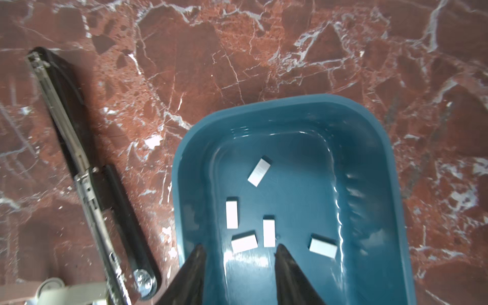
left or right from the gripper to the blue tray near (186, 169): Left
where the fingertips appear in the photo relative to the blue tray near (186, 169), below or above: Below
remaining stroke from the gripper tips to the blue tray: 2.4 in
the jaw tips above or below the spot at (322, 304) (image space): Above
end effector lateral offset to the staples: Right by 1.0 in
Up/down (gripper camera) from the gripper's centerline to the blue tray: Up
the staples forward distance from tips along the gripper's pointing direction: 3.7 in
